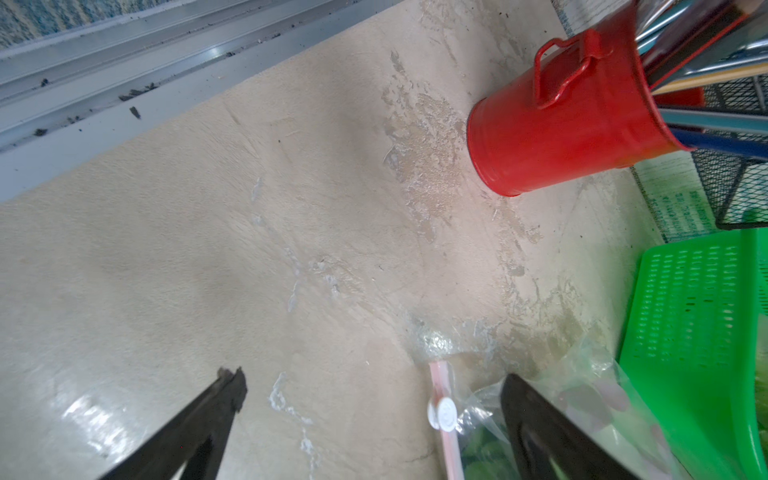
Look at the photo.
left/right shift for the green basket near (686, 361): 29 centimetres right.
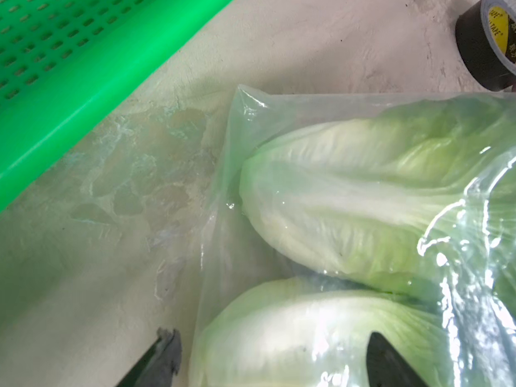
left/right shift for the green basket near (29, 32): 13 centimetres left.
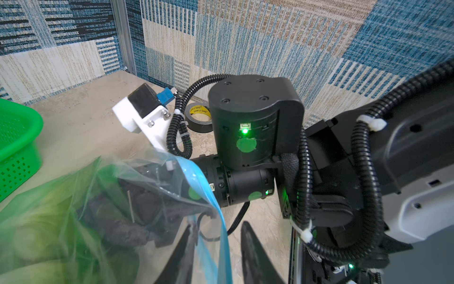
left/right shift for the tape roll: 5 centimetres left.
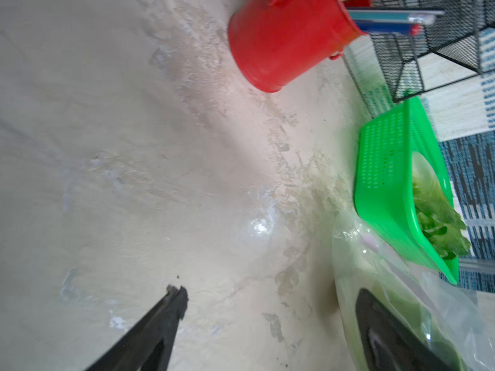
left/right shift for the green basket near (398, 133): 21 centimetres right.
